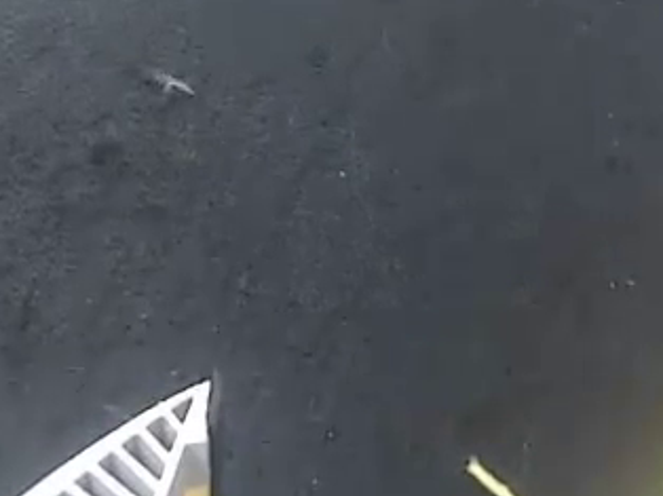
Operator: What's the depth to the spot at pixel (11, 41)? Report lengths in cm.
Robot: About 30 cm.
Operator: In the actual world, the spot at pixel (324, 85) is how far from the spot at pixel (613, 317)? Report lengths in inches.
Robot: Estimated: 4 in.
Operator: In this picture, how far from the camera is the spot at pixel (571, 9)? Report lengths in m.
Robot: Approximately 0.34 m.
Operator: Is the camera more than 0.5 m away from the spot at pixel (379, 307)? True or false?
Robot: False.
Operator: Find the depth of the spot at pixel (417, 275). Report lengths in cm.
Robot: Roughly 27 cm.
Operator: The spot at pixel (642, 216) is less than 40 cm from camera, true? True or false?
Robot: True.
